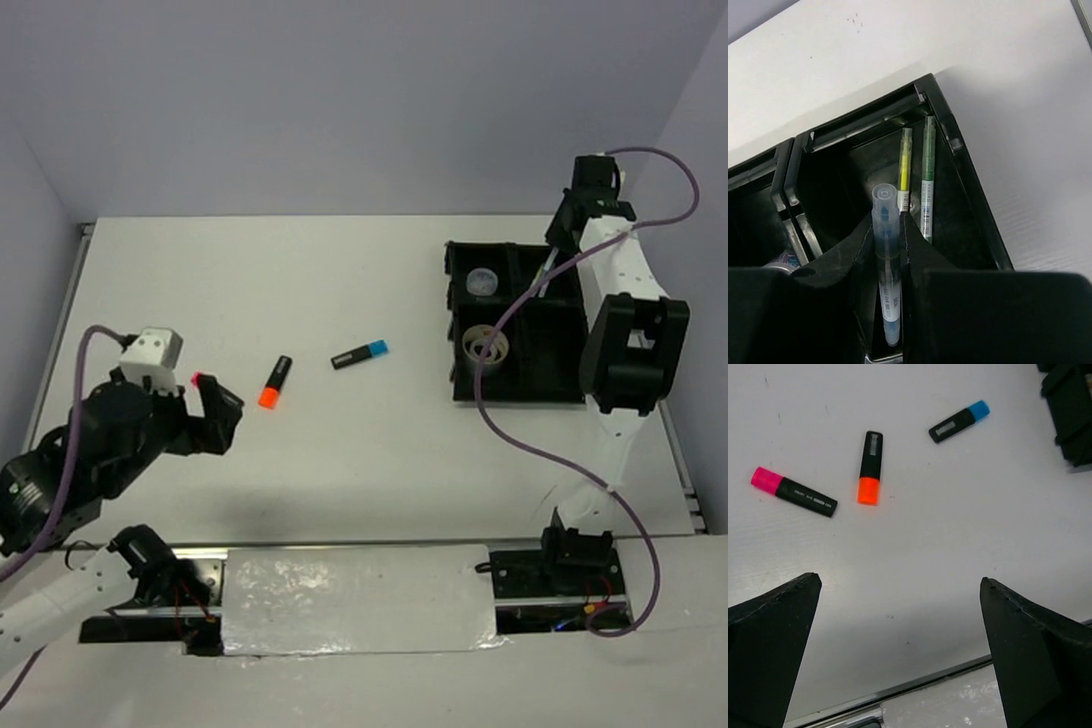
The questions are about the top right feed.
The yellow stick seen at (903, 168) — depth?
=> Roughly 10.1in
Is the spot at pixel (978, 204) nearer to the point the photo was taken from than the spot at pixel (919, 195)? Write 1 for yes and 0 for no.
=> 1
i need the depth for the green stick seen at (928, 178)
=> Roughly 9.9in
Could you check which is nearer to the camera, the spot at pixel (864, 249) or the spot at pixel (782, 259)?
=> The spot at pixel (864, 249)
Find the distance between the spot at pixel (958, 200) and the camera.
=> Roughly 10.1in
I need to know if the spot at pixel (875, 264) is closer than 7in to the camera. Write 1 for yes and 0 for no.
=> 1
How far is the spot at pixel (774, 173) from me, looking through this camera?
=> Roughly 9.2in
